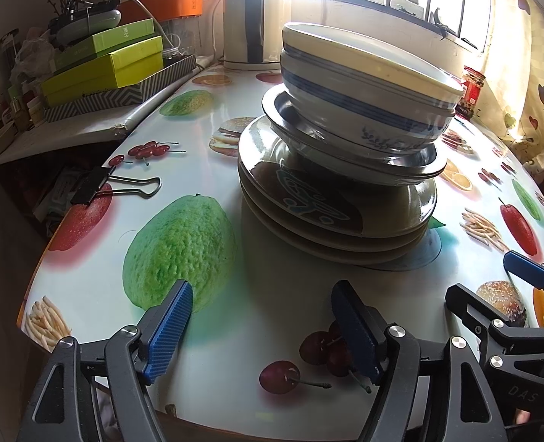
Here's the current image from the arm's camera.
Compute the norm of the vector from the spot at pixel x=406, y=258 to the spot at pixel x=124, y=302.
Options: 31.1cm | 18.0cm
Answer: 18.0cm
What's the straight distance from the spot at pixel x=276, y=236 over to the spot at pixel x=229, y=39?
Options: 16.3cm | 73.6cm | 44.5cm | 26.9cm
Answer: 44.5cm
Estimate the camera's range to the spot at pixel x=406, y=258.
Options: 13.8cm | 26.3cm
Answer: 13.8cm
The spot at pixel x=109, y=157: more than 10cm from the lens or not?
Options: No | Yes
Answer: Yes
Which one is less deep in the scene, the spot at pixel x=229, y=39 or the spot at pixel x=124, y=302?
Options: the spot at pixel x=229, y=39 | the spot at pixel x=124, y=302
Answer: the spot at pixel x=124, y=302
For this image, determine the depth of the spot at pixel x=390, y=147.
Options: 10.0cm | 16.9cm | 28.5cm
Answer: 10.0cm
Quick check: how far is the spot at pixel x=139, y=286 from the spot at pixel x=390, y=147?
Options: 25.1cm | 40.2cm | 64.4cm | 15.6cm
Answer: 15.6cm
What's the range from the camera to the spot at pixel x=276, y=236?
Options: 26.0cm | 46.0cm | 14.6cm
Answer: 14.6cm
